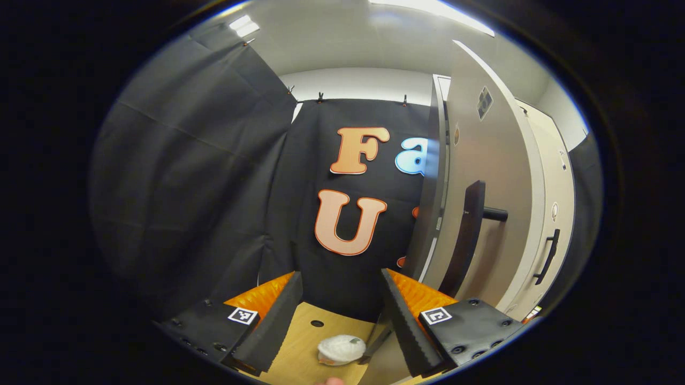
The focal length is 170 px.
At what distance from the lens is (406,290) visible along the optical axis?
0.101 metres

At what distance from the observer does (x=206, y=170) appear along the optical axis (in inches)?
19.25

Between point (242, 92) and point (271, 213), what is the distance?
0.701 m

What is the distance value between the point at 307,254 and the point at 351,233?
274mm

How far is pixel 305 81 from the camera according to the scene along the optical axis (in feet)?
3.638

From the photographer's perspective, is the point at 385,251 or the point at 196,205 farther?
the point at 385,251

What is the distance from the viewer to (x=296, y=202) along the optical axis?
0.888 m

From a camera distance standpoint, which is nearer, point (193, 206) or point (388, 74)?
point (193, 206)

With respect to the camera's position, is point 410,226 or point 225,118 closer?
point 225,118

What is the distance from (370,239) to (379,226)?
0.256 feet

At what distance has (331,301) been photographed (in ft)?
2.459

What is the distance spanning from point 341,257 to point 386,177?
483mm

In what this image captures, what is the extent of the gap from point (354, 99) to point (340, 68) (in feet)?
1.693

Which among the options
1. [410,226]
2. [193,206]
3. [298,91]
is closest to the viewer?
[193,206]

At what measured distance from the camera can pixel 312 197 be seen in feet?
2.892

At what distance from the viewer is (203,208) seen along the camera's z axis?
496 millimetres

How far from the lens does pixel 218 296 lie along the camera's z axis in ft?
1.637

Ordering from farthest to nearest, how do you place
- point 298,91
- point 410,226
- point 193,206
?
1. point 298,91
2. point 410,226
3. point 193,206

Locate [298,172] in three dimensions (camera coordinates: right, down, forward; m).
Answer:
(-0.227, -0.129, 0.900)

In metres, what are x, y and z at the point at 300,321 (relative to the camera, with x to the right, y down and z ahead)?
(-0.183, 0.664, 0.563)

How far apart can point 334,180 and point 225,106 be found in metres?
0.655

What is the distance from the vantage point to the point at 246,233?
0.729 m

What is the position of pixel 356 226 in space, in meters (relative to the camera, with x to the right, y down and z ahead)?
(0.073, 0.174, 0.780)
